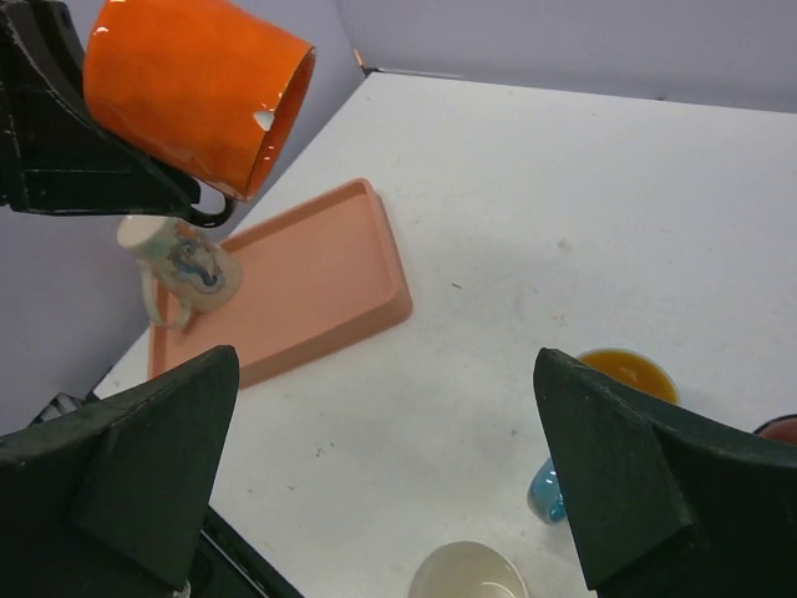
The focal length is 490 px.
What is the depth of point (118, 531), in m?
0.084
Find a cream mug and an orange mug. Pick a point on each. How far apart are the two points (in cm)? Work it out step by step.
Cream mug: pixel (176, 254), depth ≈ 58.1 cm
Orange mug: pixel (197, 81), depth ≈ 21.1 cm
Offset across the image ≈ 18.0 cm
Depth offset = 58.1 − 21.1 = 37.0 cm
Straight-line distance = √(offset across the image² + depth offset²) = √(18.0² + 37.0²) = 41.1 cm
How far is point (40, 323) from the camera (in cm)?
63.9
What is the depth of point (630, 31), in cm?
59.8
